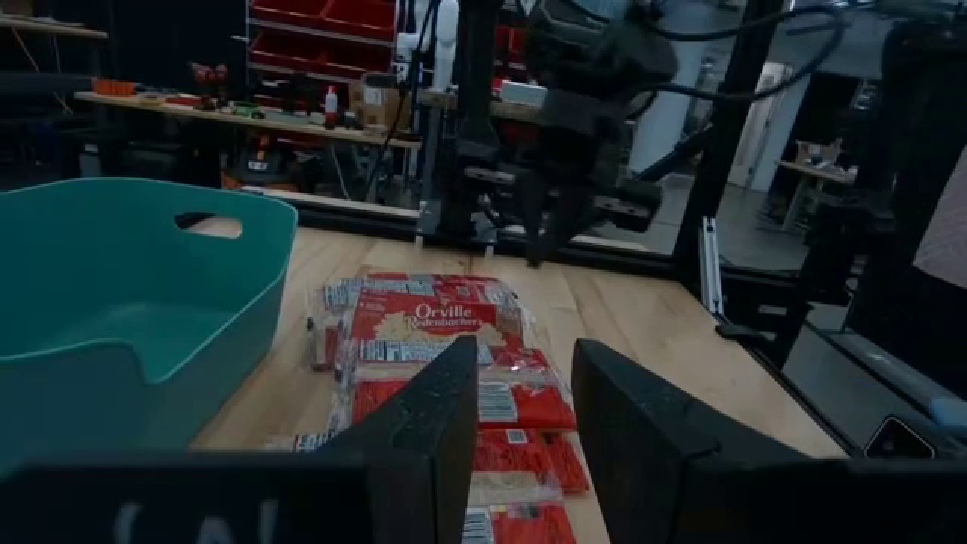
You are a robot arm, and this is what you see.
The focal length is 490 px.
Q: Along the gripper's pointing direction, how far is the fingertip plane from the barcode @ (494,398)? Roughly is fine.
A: ~0.22 m.
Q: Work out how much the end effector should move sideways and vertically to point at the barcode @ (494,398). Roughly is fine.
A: 0.01 m to the left, then 0.15 m down.
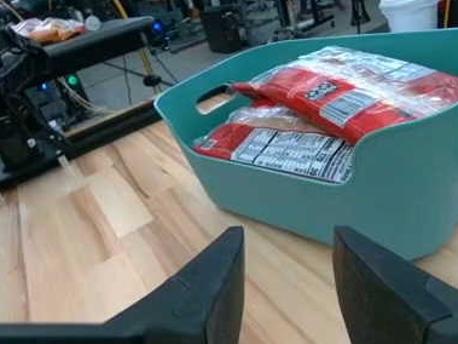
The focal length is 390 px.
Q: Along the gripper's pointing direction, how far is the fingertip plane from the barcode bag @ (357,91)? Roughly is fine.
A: ~0.20 m.
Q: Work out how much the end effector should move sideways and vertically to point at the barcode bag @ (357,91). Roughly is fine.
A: 0.07 m to the right, then 0.01 m up.
